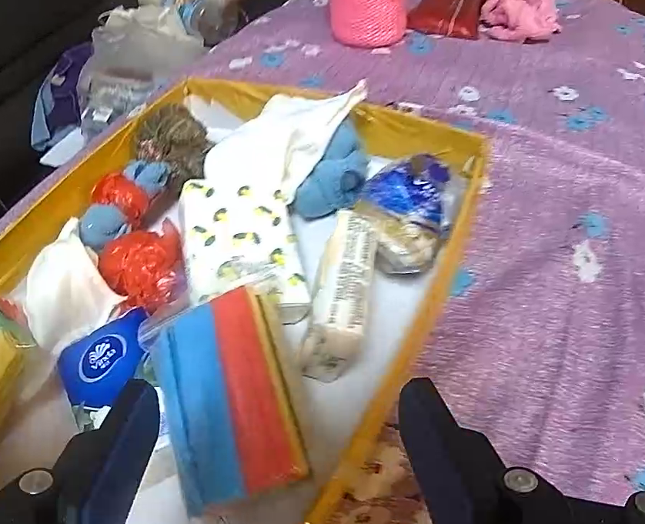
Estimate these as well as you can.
What's the distance from my viewpoint to pixel <397, 184> (centimeters)? Answer: 24.4 cm
If you measured from the camera, would the pink cloth near <519, 5> or the lemon-print tissue pack near <240, 237> be closer? Answer: the lemon-print tissue pack
Depth to the blue-and-red sponge pack near <236, 398>, please. Measure in centimeters. Answer: 15.8 cm
Does pixel <519, 291> sit beyond the 10 cm mark from the camera? Answer: yes
Which is further into the scene, pixel <178, 243> or pixel <142, 10>? Answer: pixel <142, 10>
